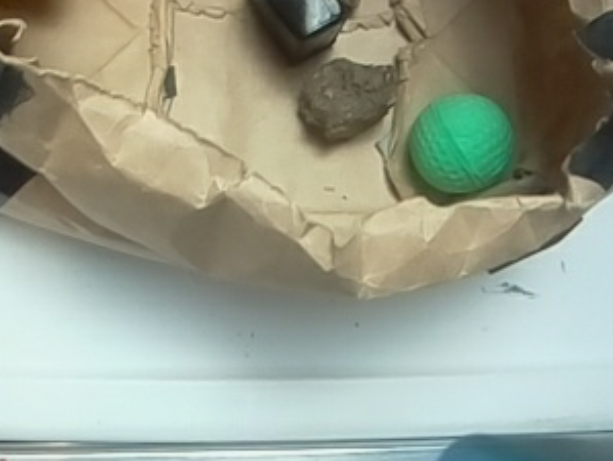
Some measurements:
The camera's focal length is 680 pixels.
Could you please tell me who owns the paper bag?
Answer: I'm sorry, but the photo doesn't show who owns it.
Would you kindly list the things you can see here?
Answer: I can see an open brown paper container, a textured green ball, a rough brown lump and a shiny dark object, all above a white surface.
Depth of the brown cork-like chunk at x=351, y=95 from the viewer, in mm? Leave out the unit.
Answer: 284
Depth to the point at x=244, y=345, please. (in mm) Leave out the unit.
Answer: 281
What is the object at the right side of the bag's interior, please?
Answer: It is a green ball with a textured surface.
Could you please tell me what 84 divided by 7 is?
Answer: 84 divided by 7 is 12.
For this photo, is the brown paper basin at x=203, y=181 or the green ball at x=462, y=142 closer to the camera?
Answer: brown paper basin
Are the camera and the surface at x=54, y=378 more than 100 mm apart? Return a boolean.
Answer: true
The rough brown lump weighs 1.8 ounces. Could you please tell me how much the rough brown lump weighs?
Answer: 1.8 ounces.
